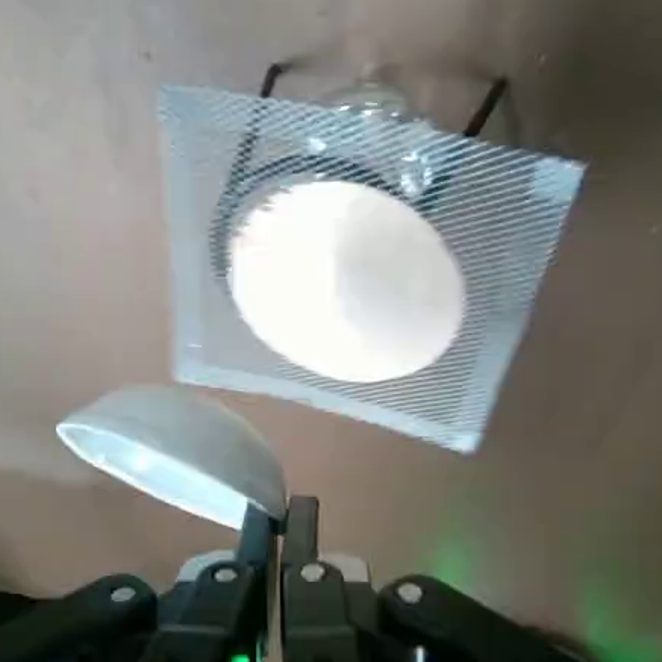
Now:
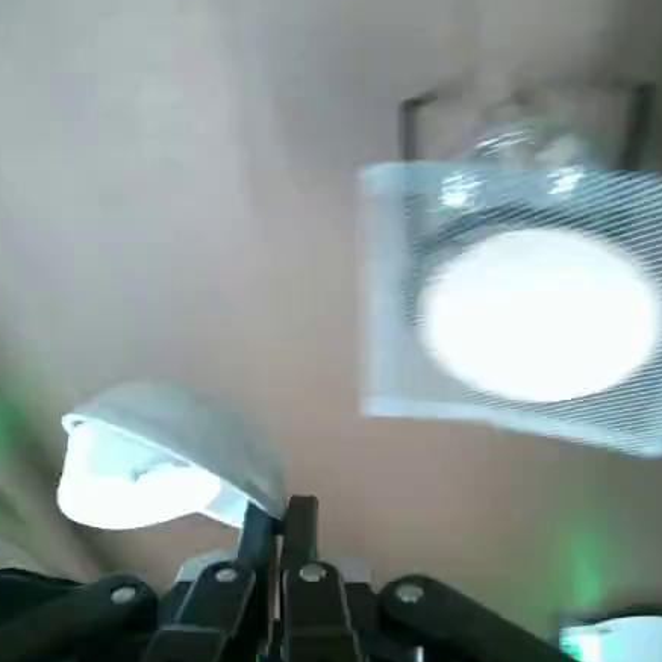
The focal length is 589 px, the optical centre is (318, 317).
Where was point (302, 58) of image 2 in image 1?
[168, 3]
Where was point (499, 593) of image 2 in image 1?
hidden
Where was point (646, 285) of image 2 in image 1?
[447, 257]
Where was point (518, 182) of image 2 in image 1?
[320, 127]
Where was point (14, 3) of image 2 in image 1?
out of view
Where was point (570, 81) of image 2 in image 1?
[433, 64]
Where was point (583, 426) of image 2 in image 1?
[396, 413]
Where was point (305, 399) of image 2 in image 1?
[168, 381]
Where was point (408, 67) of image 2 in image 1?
[275, 28]
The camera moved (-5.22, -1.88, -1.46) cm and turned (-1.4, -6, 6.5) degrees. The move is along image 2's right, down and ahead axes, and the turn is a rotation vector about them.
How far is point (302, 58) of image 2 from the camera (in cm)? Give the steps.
Match in image 1: (168, 3)
Lens distortion: small
Corrected for the turn = (168, 3) rotated by (1.4, 6, -6.5) degrees = (196, 8)
Disparity in x = 196 - 302 = -106 px
Pixels from centre = 196 - 318 = -122 px
Depth = (focal length * move right - pixels from centre * move ahead) / disparity = (589 * (-5.22) - (-122) * (-1.46)) / (-106) = (-3074.58 - 178.12) / (-106) = -3252.7 / (-106) = 30.7 cm
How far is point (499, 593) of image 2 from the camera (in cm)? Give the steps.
Match in image 1: hidden, so can't triangulate
Depth by eye: about 61.4 cm
